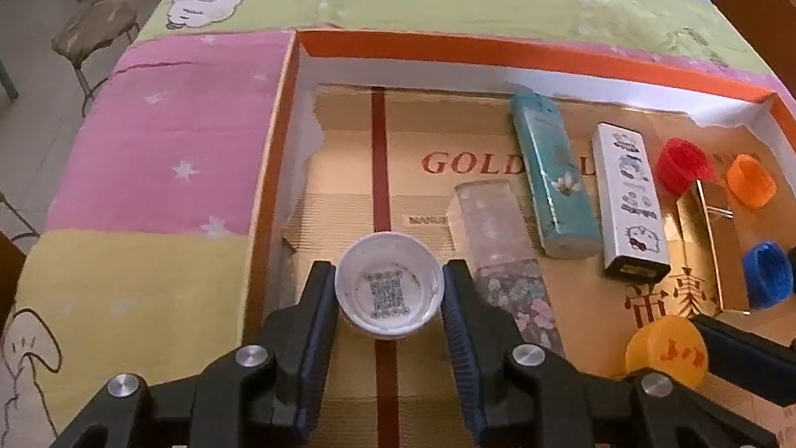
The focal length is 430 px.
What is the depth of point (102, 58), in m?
1.173
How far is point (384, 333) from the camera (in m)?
0.114
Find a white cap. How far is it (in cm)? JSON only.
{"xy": [389, 278], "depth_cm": 12.2}
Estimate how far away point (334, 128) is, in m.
0.182
